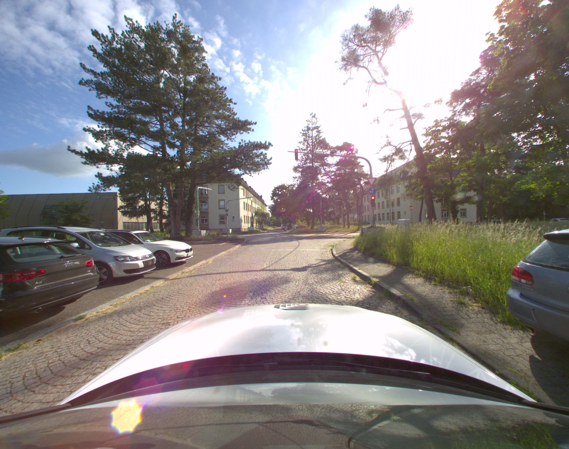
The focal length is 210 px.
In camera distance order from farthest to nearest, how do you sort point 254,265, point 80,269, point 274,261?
point 274,261
point 254,265
point 80,269

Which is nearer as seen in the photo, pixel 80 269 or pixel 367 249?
pixel 80 269

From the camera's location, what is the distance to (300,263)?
8447 millimetres

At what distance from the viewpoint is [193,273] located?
23.9ft

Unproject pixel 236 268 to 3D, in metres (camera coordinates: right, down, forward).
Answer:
(-1.91, 1.62, 7.79)

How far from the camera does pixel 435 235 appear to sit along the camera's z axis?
21.9ft

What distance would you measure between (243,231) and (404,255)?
138ft

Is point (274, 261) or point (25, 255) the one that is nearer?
point (25, 255)

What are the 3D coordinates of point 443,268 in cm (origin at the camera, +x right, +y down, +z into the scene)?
(369, 107, 506)

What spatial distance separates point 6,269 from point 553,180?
82.5 feet

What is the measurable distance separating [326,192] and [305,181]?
385 inches

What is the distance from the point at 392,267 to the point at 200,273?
632cm

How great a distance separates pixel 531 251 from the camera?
2.58m

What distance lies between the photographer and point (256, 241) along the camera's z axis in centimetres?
2013

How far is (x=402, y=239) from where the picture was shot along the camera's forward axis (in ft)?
24.9

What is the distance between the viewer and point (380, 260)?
7955mm

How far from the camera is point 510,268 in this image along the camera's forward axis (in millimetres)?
2750

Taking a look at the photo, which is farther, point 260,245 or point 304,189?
point 304,189

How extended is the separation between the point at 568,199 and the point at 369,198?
2328 inches

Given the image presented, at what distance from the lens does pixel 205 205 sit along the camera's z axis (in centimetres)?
5389

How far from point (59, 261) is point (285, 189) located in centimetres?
5655

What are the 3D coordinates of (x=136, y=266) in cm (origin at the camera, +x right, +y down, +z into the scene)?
(-449, 127, 631)

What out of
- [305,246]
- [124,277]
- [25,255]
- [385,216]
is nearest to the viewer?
[25,255]
